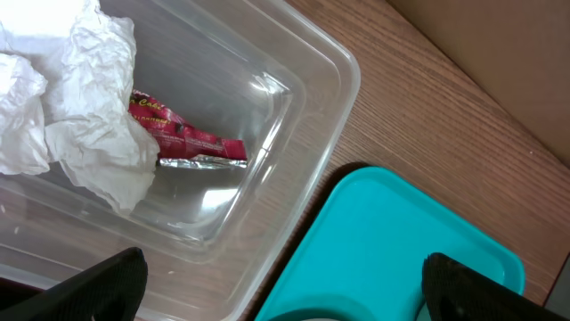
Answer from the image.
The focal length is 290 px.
What distance is point (354, 270) from the camera at? Tell me briefly.
Somewhere near 31.0 cm.
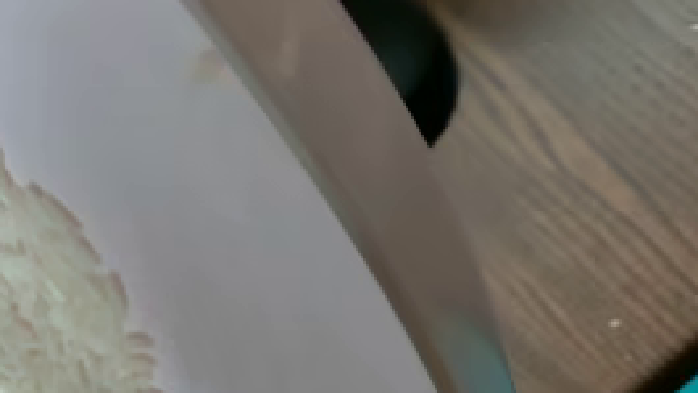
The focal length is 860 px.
What distance is point (557, 22) from the camera at? Tell me briefly.
Somewhere near 25.7 cm.
